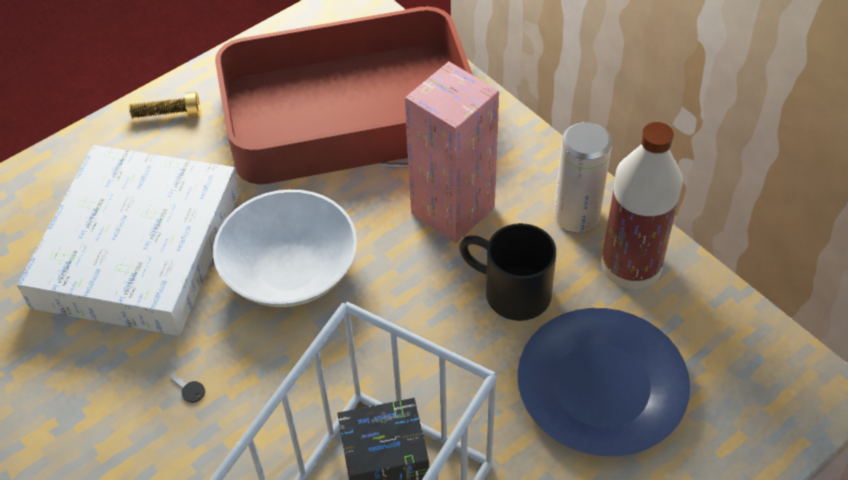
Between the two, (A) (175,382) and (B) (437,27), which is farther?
(B) (437,27)

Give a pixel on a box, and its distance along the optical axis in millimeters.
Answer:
(384, 442), 1005 millimeters

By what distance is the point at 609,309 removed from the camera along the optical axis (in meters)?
1.211

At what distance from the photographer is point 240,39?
1418 millimetres

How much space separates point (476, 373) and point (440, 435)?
165 millimetres

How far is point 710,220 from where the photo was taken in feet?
5.100

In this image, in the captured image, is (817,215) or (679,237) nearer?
(679,237)

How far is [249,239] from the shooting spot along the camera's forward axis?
128.3cm

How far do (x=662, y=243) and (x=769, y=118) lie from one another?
10.67 inches

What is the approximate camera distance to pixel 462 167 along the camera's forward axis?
1.199 m

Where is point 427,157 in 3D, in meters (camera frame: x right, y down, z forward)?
(0.004, -0.088, 1.213)

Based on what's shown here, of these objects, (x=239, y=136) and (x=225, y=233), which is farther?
(x=239, y=136)

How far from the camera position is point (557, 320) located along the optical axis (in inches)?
47.42

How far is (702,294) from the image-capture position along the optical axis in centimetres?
124.0

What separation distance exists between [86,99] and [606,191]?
167.0cm

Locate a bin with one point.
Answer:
(329, 91)

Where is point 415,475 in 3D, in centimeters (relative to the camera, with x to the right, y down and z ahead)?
(-0.8, 21.0, 101.1)

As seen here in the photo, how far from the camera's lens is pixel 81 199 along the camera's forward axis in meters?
1.284

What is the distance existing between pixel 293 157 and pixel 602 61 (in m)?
0.484
